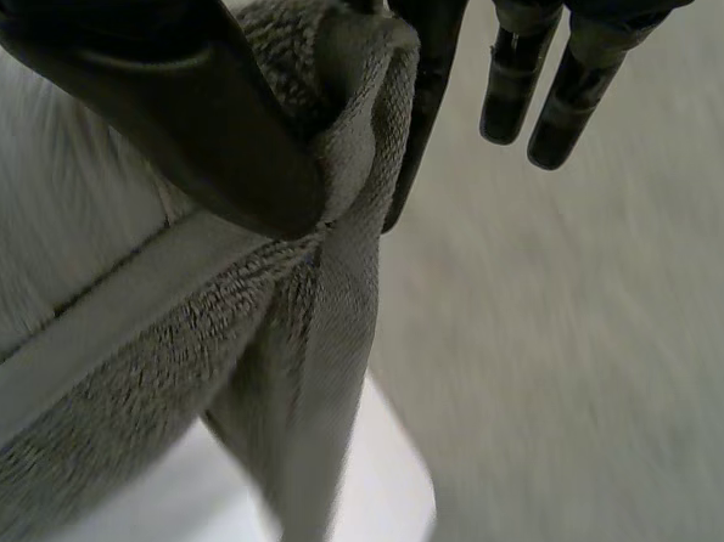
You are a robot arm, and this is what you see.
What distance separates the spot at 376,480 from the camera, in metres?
approx. 0.496 m

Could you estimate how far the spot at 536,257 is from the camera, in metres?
approx. 0.553 m

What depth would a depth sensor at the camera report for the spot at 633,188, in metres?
approx. 0.514 m

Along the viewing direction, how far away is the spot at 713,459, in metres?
approx. 0.510 m

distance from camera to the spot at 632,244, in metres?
approx. 0.519 m

